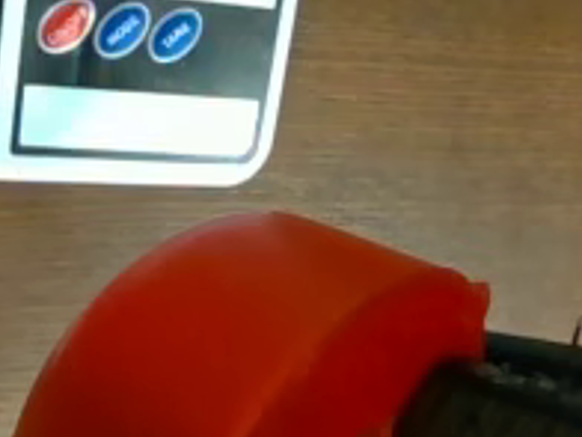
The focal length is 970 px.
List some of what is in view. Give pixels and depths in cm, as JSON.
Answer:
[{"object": "red scoop", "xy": [221, 432], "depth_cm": 8.4}]

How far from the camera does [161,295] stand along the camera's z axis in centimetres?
9.4

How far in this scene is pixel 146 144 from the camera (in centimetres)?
24.2

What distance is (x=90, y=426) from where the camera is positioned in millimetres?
87

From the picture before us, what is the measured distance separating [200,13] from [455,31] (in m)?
0.10

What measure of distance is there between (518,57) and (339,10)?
0.07 metres

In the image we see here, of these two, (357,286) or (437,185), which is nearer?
(357,286)

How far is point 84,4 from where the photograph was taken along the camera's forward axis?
0.22 m

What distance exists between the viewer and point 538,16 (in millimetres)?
331

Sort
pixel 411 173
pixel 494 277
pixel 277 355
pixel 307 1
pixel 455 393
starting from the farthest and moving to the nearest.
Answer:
1. pixel 494 277
2. pixel 411 173
3. pixel 307 1
4. pixel 455 393
5. pixel 277 355

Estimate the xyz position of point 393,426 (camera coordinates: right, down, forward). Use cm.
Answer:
(1.2, 2.5, 12.3)

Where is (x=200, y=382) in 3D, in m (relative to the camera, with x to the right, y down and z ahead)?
(-0.008, 0.014, 0.086)

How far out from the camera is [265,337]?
0.290 feet

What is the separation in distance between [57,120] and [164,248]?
0.14m

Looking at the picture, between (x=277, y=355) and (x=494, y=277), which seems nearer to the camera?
(x=277, y=355)

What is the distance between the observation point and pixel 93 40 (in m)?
0.23

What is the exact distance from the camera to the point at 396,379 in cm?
11.7

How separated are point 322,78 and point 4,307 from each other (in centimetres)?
11.3
